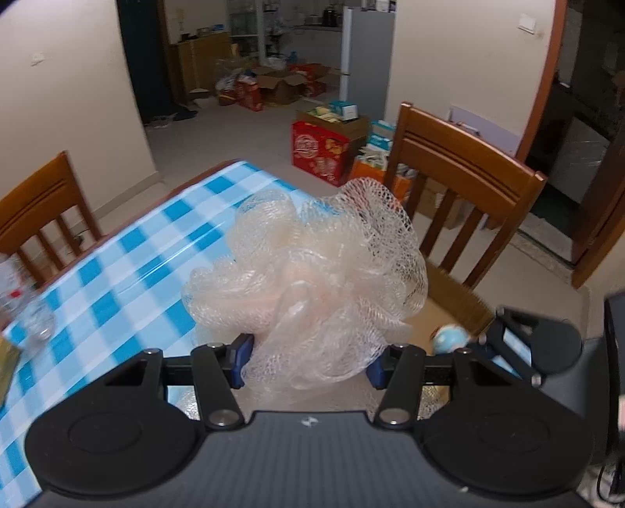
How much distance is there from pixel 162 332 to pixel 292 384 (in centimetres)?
33.8

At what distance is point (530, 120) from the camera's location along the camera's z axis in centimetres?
105.6

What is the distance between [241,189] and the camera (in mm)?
591

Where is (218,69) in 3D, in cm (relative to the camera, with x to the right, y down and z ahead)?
(-113.3, -242.4, 292.9)

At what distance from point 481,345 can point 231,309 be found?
0.611 ft

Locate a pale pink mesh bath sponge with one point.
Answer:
(313, 270)

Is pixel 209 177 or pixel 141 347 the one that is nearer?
pixel 141 347

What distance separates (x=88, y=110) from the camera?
48.99 inches

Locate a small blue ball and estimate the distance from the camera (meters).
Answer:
(449, 338), 0.317 meters

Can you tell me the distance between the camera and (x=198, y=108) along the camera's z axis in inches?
118.66

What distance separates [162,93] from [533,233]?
4.28 metres

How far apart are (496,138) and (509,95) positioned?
27.7cm

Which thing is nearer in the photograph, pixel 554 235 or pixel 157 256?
pixel 157 256

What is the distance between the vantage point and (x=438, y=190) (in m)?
1.56

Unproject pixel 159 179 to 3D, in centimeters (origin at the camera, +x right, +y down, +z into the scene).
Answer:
(-115.5, -64.8, 197.3)

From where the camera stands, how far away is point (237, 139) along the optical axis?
2.35m

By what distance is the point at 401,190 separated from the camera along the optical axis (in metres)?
1.56

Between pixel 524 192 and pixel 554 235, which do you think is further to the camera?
pixel 554 235

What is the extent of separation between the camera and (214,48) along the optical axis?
277.1cm
